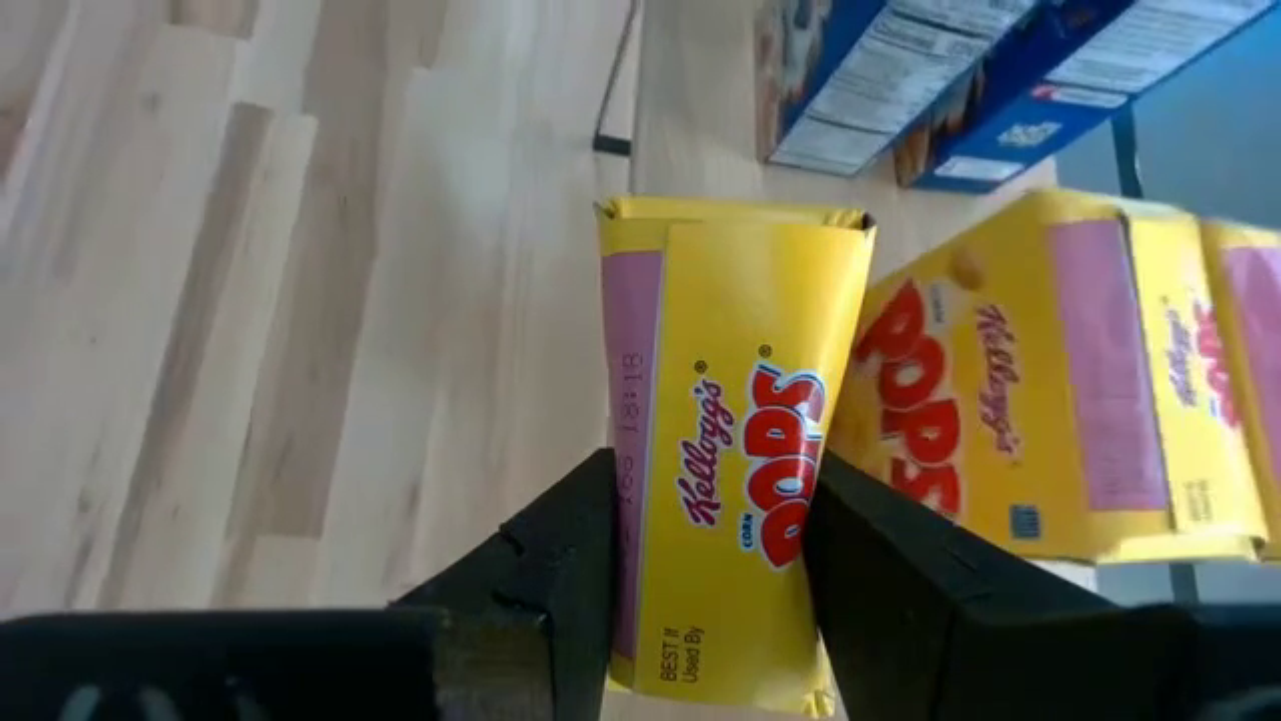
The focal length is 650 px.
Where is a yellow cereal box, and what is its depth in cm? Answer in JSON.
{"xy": [1033, 409], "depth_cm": 12.2}
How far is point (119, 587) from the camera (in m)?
0.294
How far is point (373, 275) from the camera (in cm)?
35.6
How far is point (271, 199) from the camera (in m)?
0.351
